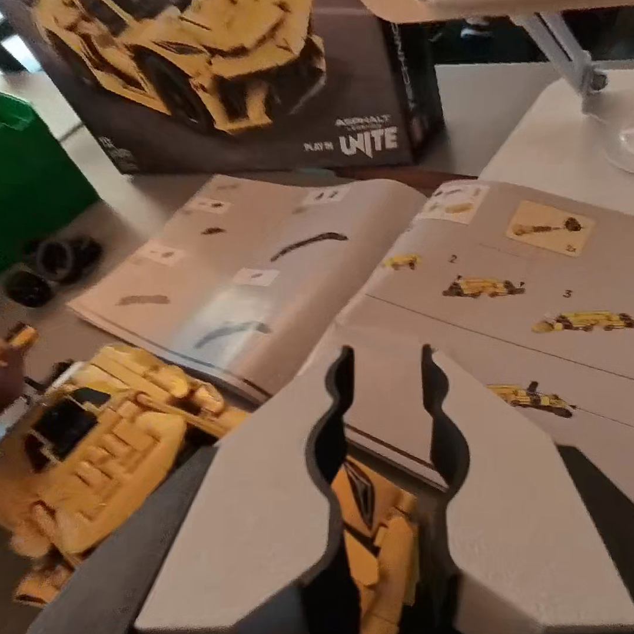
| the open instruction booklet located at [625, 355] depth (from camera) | 8.5 in |
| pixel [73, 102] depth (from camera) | 22.9 in |
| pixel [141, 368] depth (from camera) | 11.7 in |
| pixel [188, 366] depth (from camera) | 13.3 in |
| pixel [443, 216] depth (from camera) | 12.1 in |
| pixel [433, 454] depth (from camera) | 4.2 in |
